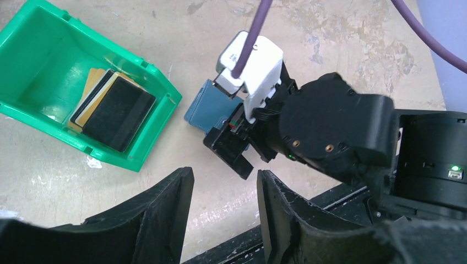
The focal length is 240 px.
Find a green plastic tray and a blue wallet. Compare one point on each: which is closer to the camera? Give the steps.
Green plastic tray: pixel (52, 48), depth ≈ 26.6 cm
Blue wallet: pixel (211, 108), depth ≈ 36.6 cm
Compare the depths: 26.6 < 36.6
Closer: green plastic tray
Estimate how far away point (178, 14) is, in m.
0.37
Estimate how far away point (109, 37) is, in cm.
33.3
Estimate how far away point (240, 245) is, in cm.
37.8
